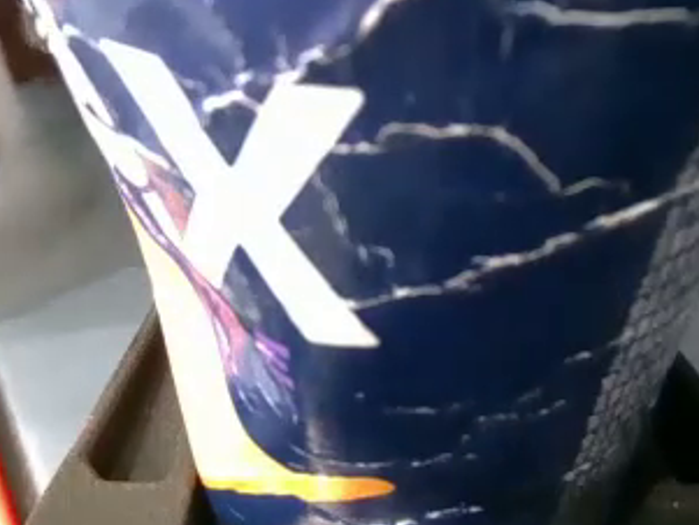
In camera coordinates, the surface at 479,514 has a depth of 0.073 m.
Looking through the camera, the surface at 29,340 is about 0.274 m away.
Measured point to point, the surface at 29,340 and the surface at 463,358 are 0.251 m apart.
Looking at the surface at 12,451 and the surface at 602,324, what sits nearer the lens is the surface at 602,324.
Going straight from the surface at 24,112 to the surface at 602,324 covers 0.357 m.
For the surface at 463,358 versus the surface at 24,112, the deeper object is the surface at 24,112.
